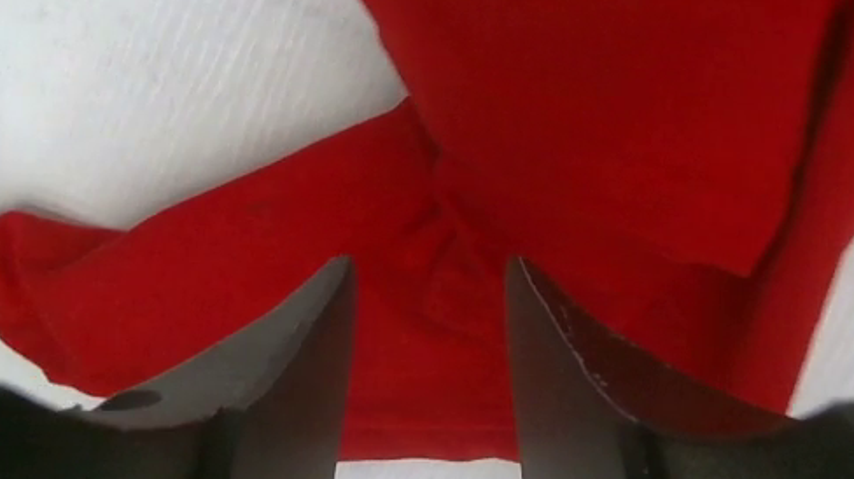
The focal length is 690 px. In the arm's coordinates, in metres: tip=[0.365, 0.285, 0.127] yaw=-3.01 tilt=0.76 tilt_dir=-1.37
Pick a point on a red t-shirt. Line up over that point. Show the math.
Red t-shirt: at (639, 2)
Spot straight below the gripper: (445, 219)
Error right in the image: about 0.059 m
Error up in the image: about 0.070 m
Image right, in the arm's axes = (cos(yaw), sin(yaw)) = (cos(-3.01), sin(-3.01)) = (-0.991, -0.131)
Image up, in the arm's axes = (-sin(yaw), cos(yaw)) = (0.131, -0.991)
Move = error right * image right + error up * image up = 0.059 * (-0.991, -0.131) + 0.070 * (0.131, -0.991) = (-0.049, -0.077) m
Goal = tip + move = (0.365, 0.285) + (-0.049, -0.077) = (0.316, 0.208) m
Distance to move = sqrt((-0.049)^2 + (-0.077)^2) = 0.091 m
Lined up already (within 0.02 m)? 0.091 >= 0.02, so no
